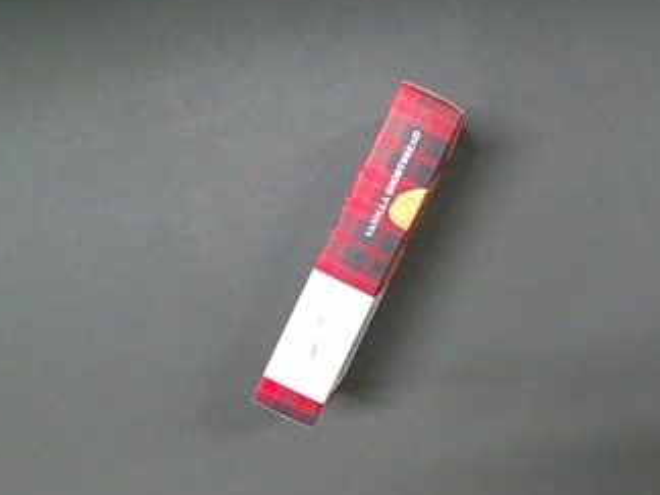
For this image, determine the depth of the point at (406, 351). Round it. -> ~55 cm
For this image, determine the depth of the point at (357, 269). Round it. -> ~46 cm
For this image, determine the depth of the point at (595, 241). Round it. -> ~52 cm
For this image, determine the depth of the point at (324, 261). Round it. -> ~47 cm
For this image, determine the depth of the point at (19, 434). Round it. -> ~59 cm
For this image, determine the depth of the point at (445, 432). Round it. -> ~54 cm
